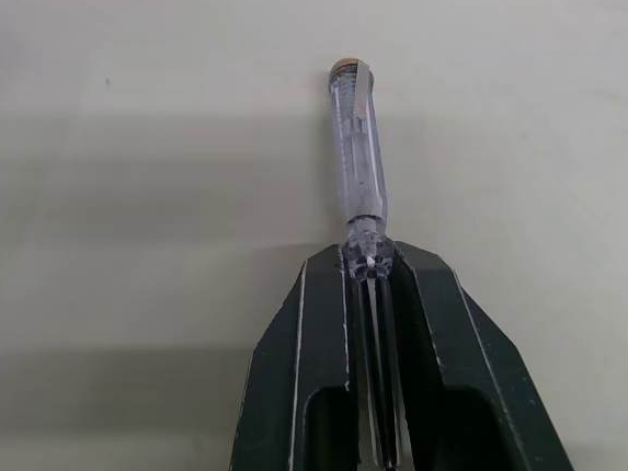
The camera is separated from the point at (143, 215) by 104 millimetres.
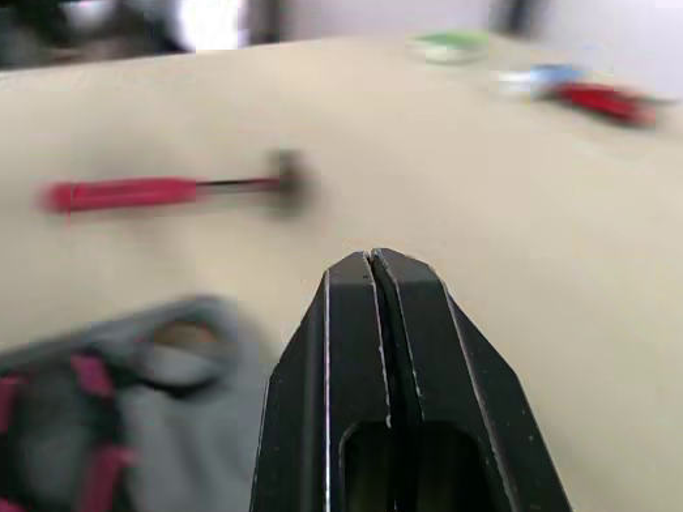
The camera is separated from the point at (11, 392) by 207 millimetres.
